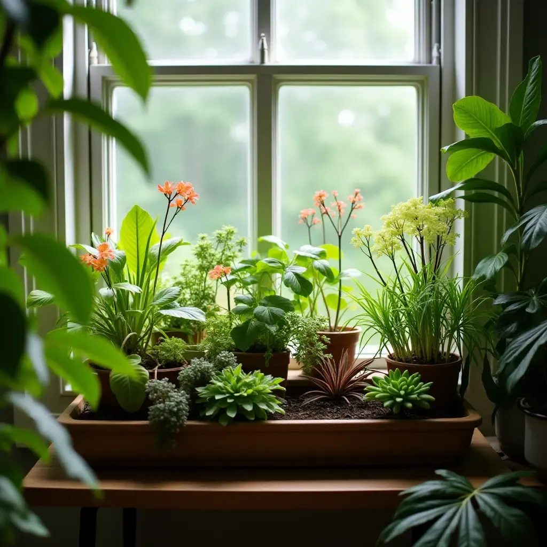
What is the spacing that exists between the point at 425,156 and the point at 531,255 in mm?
467

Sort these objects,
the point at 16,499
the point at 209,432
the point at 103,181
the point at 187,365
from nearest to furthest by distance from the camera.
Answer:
the point at 16,499
the point at 209,432
the point at 187,365
the point at 103,181

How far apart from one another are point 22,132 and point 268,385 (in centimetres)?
99

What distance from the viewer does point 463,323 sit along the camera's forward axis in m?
1.34

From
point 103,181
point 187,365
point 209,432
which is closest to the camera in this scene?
point 209,432

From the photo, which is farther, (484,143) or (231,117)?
(231,117)

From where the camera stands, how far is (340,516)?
1614 millimetres

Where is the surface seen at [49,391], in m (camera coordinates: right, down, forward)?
(-0.67, 0.35, 1.57)

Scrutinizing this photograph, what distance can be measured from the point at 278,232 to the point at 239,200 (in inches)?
6.5

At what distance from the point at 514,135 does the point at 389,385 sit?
68 centimetres

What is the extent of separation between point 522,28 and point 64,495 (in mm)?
1662

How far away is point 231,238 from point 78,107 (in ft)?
3.30

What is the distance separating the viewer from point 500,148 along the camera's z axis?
4.42ft

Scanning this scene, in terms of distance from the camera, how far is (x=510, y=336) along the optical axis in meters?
1.20

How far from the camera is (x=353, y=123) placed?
1710mm

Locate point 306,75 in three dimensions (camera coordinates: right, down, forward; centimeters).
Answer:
(10, -62, 165)

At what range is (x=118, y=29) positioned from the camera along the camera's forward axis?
54cm

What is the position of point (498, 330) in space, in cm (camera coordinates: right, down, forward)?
(52, 13, 123)

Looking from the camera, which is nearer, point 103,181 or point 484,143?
point 484,143

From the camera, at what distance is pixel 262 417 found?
47.3 inches

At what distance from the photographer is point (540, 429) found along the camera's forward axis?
1.17 metres

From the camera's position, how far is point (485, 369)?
1354 millimetres

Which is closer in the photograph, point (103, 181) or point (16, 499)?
point (16, 499)
